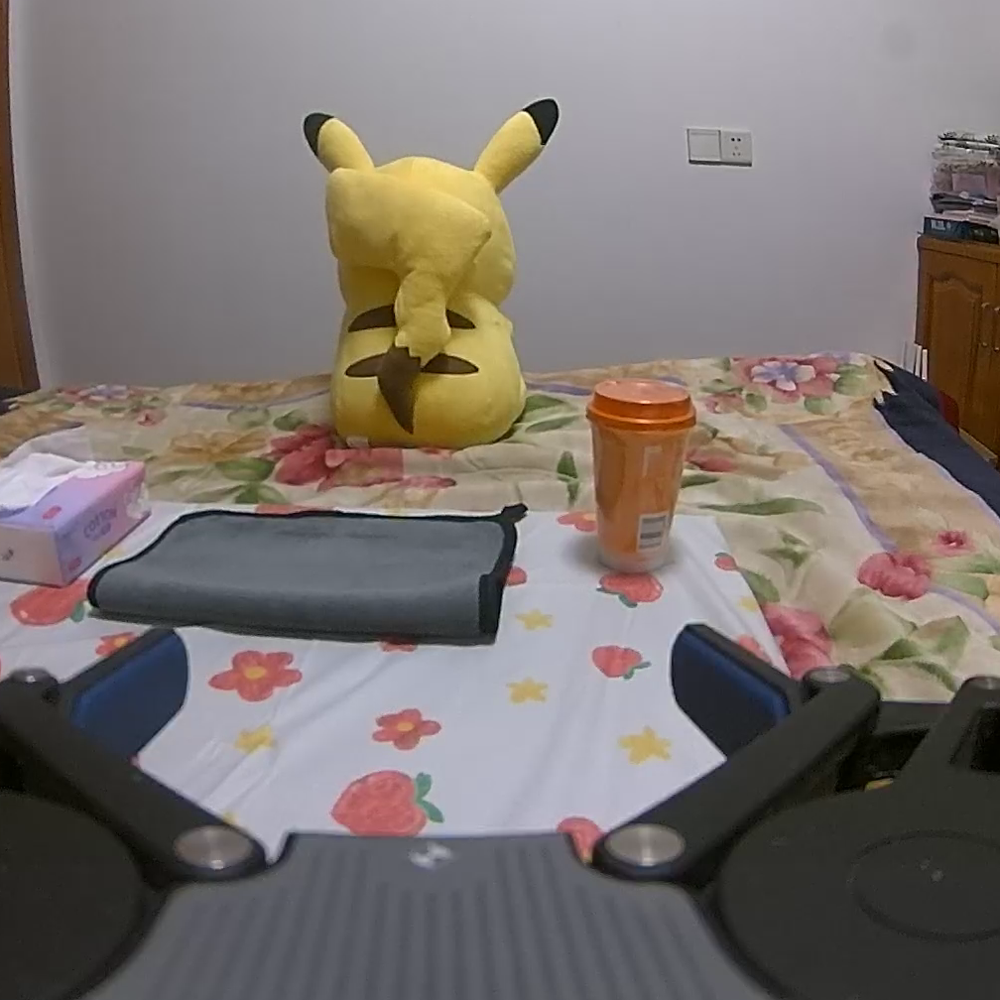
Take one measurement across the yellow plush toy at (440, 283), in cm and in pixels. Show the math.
Actual size: about 35.5 cm
Edges: (433, 160), (450, 446)
Apparent size = sqrt((450 - 433)^2 + (446 - 160)^2) = 287 px
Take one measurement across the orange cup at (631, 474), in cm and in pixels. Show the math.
Actual size: about 6.5 cm
Edges: (594, 478), (681, 471)
Apparent size = sqrt((681 - 594)^2 + (478 - 471)^2) = 87 px
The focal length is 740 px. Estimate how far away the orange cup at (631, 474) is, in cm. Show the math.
Depth = focal length * actual size / apparent size = 740 * 6.5 / 87 = 55.3 cm
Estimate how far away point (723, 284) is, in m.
1.76
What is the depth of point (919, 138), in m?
1.53
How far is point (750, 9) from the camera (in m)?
1.50
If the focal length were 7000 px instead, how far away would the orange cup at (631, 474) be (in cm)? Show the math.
Depth = focal length * actual size / apparent size = 7000 * 6.5 / 87 = 523.0 cm
